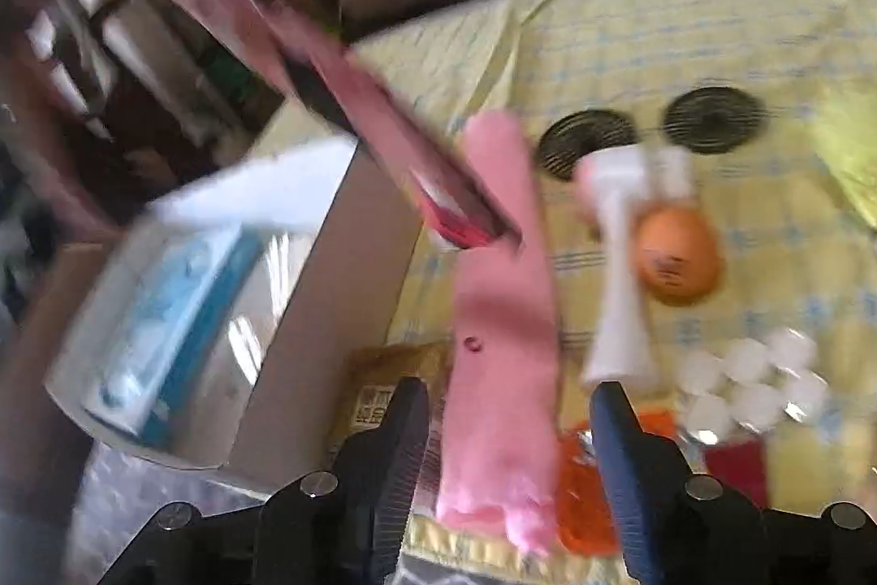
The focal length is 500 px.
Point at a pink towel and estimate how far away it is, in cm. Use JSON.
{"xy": [505, 336], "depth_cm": 21.5}
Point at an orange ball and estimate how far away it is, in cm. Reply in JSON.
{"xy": [676, 248], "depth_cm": 19.7}
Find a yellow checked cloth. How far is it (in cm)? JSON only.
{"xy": [721, 28], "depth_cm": 34.1}
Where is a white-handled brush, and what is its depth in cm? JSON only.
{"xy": [619, 273], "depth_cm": 21.0}
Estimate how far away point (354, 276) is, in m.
0.24
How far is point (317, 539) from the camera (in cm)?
6.2
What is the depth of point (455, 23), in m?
0.53
